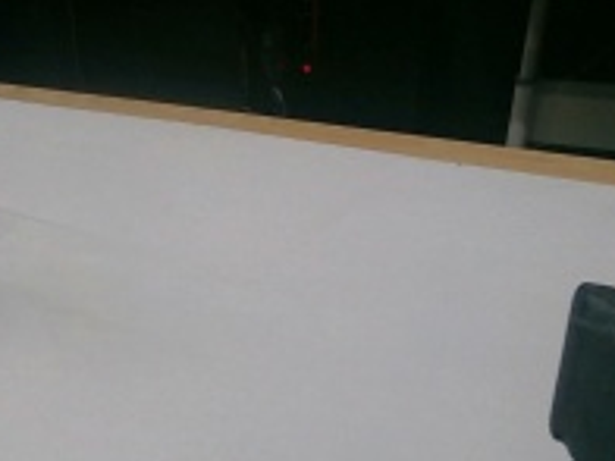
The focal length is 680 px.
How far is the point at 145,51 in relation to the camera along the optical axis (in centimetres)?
169.0

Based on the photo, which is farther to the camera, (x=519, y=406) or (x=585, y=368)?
(x=519, y=406)

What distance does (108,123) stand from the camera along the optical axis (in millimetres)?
548

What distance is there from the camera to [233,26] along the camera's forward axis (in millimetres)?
1684

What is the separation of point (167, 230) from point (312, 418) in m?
0.166

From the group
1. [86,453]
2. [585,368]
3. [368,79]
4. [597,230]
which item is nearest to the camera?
[585,368]

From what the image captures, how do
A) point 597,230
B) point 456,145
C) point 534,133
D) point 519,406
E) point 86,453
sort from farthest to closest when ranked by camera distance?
point 534,133
point 456,145
point 597,230
point 519,406
point 86,453

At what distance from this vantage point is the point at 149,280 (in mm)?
320

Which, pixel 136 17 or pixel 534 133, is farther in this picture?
pixel 534 133

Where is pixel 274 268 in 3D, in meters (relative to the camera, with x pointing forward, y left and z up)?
(0.335, 0.017, -0.018)

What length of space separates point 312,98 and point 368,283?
1.940m

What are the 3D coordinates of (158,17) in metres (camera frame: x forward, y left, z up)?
(1.657, 0.367, 0.523)

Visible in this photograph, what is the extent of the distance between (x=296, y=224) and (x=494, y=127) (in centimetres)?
160.2

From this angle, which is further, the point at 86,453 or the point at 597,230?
the point at 597,230

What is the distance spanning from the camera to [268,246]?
1.168 feet

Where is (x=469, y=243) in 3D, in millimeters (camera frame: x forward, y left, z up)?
(362, -77, -7)

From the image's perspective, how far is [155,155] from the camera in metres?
0.480

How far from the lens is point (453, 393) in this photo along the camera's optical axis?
0.255m

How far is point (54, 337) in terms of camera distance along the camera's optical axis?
0.904 feet

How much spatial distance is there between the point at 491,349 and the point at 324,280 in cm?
8.0

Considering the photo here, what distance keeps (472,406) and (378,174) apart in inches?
8.65

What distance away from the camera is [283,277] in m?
0.327

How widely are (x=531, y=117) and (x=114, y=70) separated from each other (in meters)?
1.029
